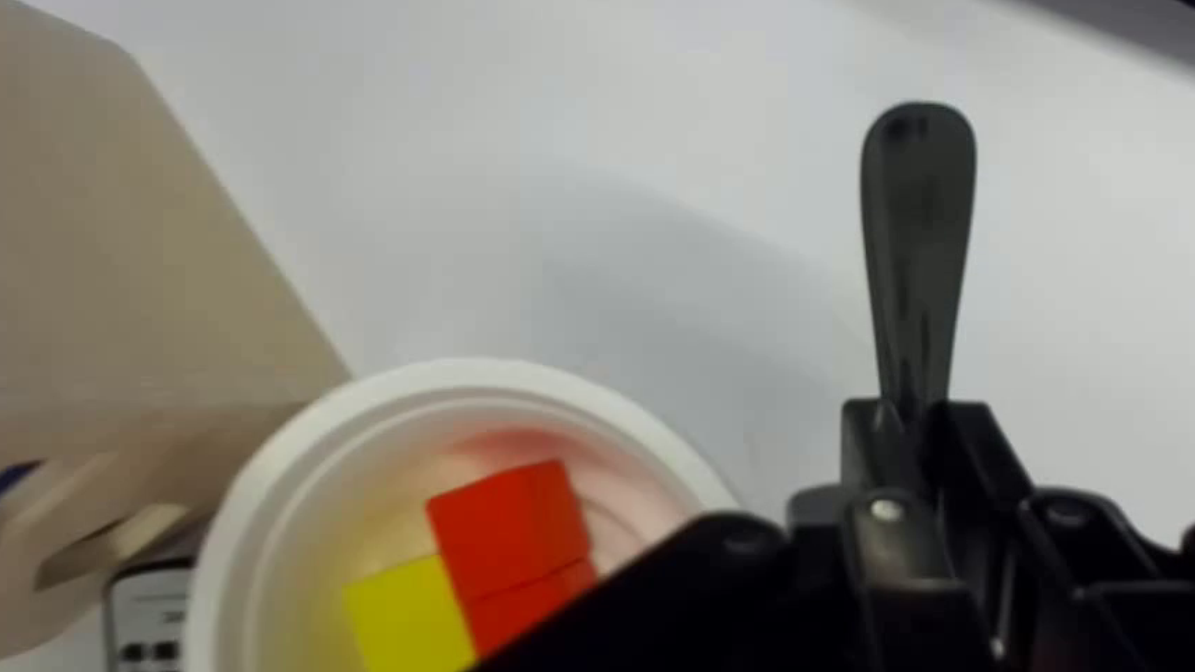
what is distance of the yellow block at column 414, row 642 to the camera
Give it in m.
About 0.271m
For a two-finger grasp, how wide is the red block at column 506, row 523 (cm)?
About 3.9cm
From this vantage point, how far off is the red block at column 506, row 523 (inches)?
About 10.8in
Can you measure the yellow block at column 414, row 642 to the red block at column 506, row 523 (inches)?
About 1.5in
